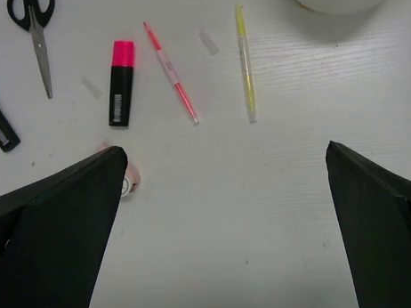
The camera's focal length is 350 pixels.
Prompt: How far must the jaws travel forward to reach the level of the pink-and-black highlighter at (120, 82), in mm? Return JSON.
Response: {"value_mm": 213}

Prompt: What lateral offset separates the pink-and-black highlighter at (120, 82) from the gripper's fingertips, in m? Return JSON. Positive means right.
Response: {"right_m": -0.134}

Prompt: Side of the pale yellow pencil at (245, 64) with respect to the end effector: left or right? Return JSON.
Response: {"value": "right"}

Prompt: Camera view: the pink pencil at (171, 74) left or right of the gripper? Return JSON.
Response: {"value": "left"}

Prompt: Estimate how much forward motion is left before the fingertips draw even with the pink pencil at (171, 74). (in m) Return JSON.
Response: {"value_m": 0.224}

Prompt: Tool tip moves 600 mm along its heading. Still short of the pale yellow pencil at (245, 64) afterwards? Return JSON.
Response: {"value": false}

